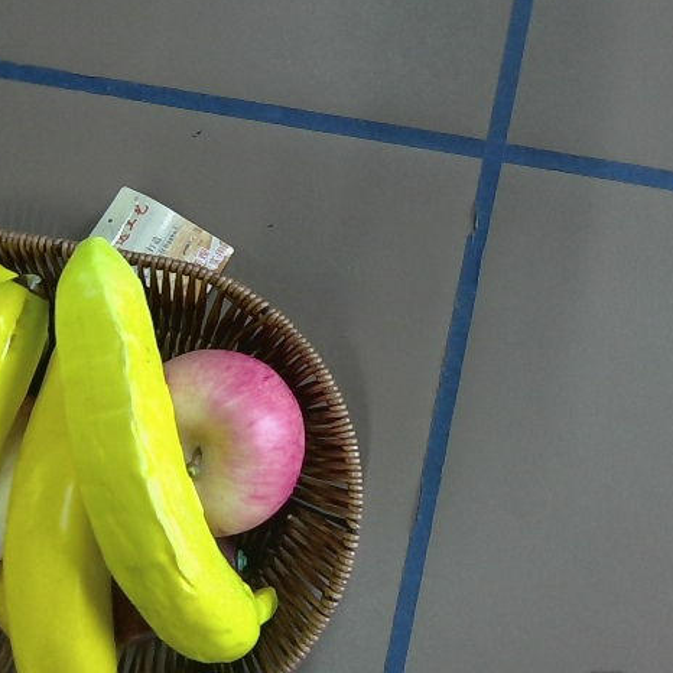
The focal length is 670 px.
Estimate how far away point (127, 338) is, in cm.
22.6
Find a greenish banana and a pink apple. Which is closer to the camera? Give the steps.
Greenish banana: pixel (161, 550), depth ~ 22.5 cm
Pink apple: pixel (237, 412), depth ~ 27.3 cm
Depths: 22.5 < 27.3
Answer: greenish banana
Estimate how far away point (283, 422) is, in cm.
28.4
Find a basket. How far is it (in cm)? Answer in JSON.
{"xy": [299, 553], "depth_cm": 32.9}
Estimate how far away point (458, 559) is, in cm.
34.6
